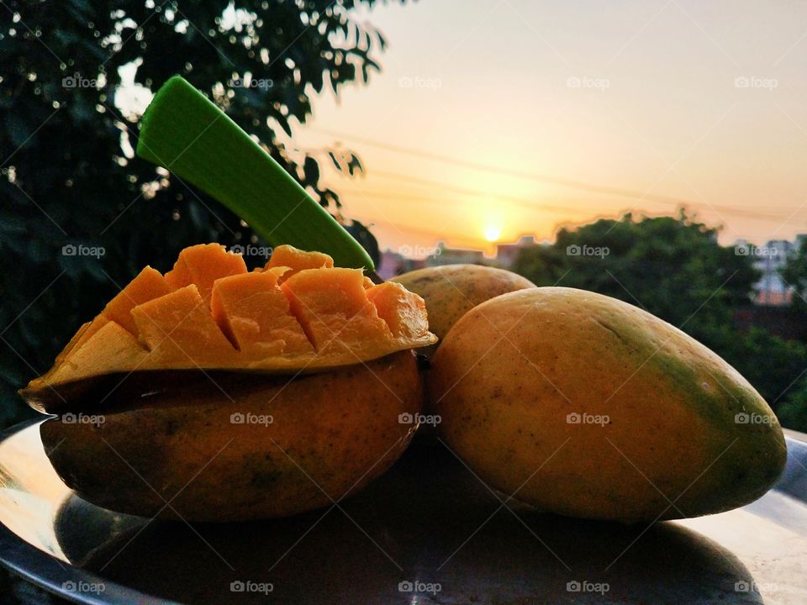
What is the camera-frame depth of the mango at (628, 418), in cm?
17.9
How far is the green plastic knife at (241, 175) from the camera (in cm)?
20.0
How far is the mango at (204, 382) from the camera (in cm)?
16.5
